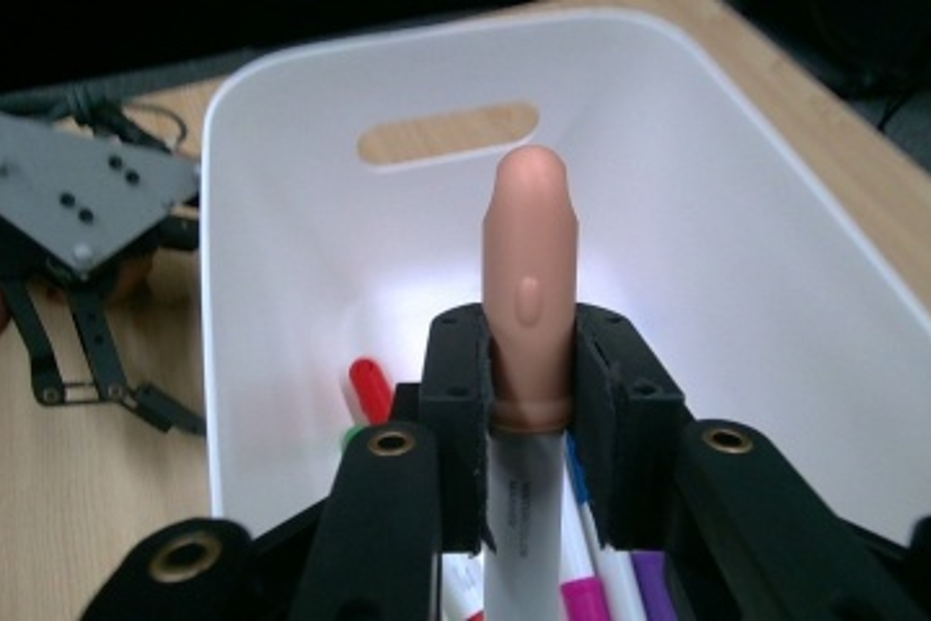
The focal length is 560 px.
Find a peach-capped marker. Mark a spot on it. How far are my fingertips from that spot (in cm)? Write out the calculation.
Where the fingertips would meet: pixel (524, 343), depth ≈ 11.2 cm
Peach-capped marker: pixel (531, 226), depth ≈ 9.3 cm
Ahead = object depth - fingertip depth = 9.3 - 11.2 = -1.9 cm
Right of the fingertips ≈ 0.0 cm
Down from the fingertips ≈ -2.0 cm
Total distance = √(ahead² + right² + down²) = √((-1.9)² + 0.0² + (-2.0)²) = 2.8 cm
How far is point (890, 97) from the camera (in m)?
1.44
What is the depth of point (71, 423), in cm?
27.9
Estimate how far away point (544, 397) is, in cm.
9.4
